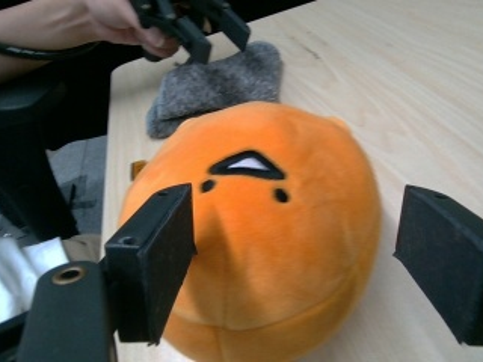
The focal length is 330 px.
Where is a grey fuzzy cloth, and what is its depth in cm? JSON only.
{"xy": [203, 88], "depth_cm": 32.5}
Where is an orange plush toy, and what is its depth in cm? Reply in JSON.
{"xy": [272, 162], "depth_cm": 12.6}
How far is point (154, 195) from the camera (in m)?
0.086
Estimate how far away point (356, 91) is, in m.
0.332
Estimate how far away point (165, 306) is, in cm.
7.2
